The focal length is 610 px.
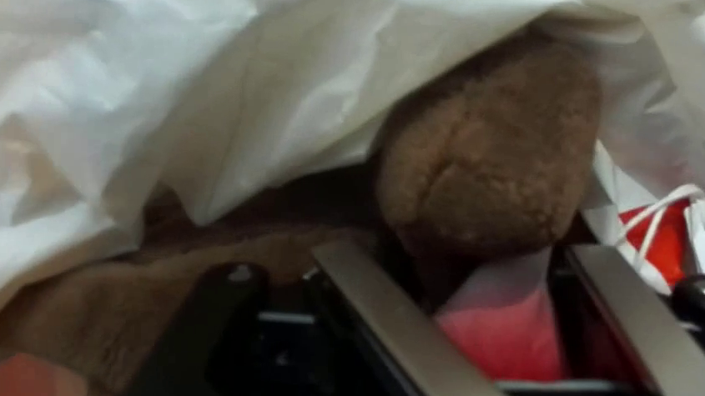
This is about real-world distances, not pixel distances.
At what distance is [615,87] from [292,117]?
0.247 ft

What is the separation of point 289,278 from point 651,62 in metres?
0.095

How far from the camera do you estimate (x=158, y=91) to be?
4.77 inches

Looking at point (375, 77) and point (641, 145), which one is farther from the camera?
point (641, 145)

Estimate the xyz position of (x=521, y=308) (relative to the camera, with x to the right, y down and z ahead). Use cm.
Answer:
(3.2, 2.1, 11.6)

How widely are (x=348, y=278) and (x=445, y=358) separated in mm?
30

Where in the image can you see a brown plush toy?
[488, 158]

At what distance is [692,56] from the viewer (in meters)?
0.134

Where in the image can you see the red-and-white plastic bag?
(304, 67)

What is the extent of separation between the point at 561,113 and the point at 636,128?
0.106ft

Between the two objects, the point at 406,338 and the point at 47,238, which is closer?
the point at 406,338

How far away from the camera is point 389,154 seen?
0.425 ft

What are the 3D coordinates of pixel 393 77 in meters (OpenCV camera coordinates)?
(0.008, -0.024, 0.122)

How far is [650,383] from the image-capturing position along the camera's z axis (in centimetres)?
8.8

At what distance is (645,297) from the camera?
0.355 feet

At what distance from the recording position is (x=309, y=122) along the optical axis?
0.126m

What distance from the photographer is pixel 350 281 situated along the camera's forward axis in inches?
4.38

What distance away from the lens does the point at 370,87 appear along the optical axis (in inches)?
4.82
